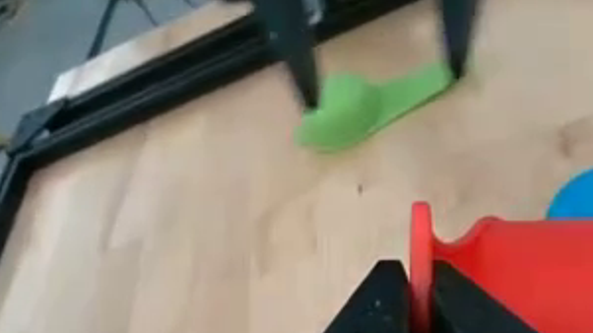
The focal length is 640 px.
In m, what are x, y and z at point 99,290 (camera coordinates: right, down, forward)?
(-0.146, 0.093, 0.488)

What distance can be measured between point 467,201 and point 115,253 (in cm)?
28.3

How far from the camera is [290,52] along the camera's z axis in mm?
168

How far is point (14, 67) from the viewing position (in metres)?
2.925

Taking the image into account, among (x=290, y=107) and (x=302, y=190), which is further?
(x=290, y=107)

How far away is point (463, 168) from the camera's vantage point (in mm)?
396

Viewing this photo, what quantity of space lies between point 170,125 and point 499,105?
31.8 cm

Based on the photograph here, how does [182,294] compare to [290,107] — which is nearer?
[182,294]

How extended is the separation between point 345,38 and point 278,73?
68 millimetres

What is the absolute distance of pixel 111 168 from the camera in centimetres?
60.6

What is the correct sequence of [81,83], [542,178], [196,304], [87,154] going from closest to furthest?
[542,178] → [196,304] → [87,154] → [81,83]

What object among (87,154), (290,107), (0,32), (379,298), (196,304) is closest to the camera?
(379,298)

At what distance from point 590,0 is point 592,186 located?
21.6 centimetres

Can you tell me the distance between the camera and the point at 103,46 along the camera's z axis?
8.622 feet

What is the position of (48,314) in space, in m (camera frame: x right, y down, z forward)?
(-0.187, 0.113, 0.498)

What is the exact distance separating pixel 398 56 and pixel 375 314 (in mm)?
448

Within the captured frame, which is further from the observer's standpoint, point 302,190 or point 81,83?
point 81,83

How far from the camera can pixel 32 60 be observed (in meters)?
2.892

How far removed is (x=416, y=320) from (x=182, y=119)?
0.536 m

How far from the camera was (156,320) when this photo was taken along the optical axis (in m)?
0.436

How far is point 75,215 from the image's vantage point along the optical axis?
1.889 ft

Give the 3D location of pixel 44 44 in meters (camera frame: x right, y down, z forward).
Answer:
(-1.111, -0.541, 2.955)

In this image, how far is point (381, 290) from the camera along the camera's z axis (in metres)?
0.091
